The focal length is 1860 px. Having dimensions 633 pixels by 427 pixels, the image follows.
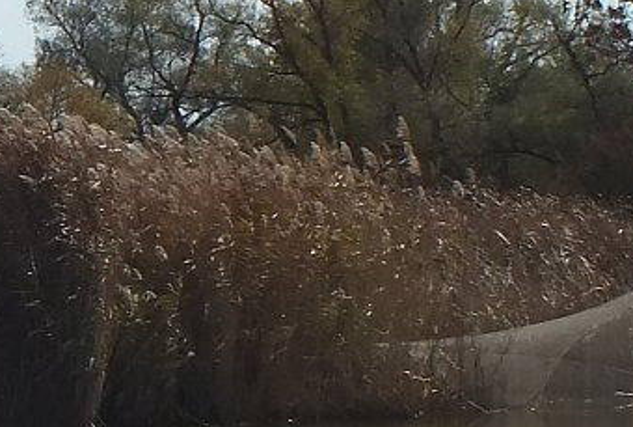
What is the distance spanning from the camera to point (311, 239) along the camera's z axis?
17.4 meters

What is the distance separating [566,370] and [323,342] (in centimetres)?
308

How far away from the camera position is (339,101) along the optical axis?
4846cm

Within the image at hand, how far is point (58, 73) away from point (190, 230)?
45.7 metres

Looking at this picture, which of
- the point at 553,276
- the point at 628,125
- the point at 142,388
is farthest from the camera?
the point at 628,125

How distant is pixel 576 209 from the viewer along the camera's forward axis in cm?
2357

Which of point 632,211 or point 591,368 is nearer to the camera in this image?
point 591,368

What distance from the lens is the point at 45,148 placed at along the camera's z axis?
15.2 m

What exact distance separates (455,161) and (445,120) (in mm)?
1059

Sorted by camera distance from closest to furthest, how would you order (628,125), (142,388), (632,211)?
(142,388)
(632,211)
(628,125)

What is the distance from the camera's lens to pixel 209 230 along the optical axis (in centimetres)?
1692

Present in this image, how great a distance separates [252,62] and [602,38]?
12.0 meters

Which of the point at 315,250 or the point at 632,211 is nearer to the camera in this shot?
the point at 315,250

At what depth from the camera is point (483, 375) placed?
18363 mm

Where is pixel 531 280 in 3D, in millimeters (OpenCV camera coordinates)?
(2431, 757, 20948)

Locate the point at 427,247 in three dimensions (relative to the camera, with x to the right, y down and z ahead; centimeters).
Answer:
(115, 35, 1925)

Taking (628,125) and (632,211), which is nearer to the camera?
(632,211)

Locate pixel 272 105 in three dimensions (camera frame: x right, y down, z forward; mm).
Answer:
(-1193, -2952, 51071)

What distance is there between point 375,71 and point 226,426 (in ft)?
106

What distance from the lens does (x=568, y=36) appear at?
4637 cm

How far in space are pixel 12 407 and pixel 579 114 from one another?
31.6 meters

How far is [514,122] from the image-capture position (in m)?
45.4

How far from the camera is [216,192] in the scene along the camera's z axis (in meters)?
17.2
